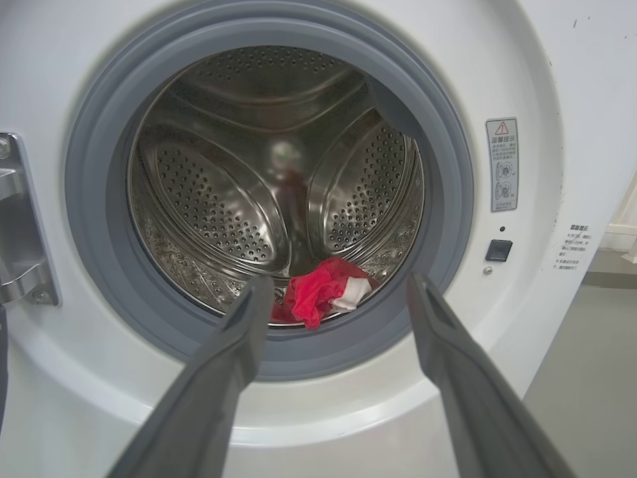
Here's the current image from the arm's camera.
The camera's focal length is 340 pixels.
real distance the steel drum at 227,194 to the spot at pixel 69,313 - 38.5 centimeters.
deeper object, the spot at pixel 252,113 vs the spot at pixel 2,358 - The spot at pixel 252,113.
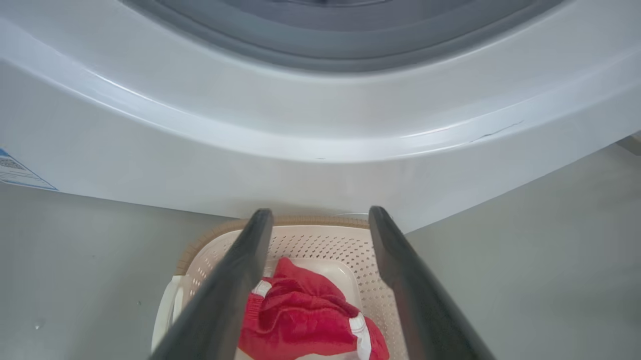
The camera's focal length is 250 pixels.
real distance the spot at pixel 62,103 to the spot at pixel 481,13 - 29.2 centimeters.
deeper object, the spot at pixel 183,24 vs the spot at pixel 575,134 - The spot at pixel 575,134.
